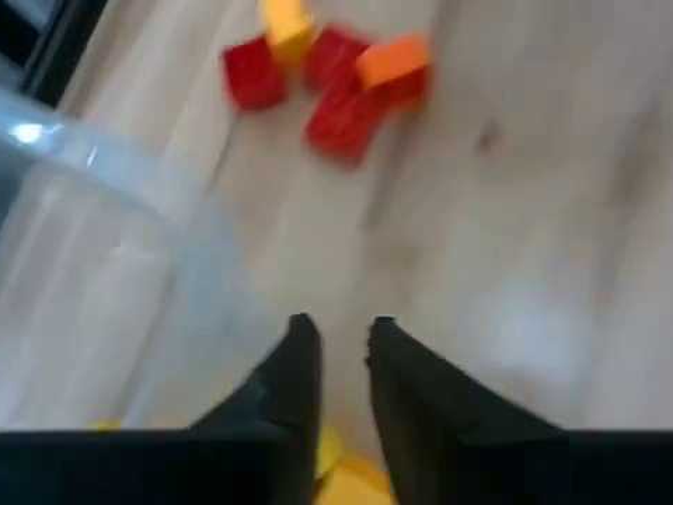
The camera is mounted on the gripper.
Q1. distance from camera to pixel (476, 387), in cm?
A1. 7.0

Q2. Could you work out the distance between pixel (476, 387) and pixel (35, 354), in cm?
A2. 28.3

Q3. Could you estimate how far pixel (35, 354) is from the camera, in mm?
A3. 262

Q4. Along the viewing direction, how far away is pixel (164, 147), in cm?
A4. 27.8

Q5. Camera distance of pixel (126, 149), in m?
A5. 0.283

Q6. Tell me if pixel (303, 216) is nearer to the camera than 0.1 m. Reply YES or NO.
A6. NO

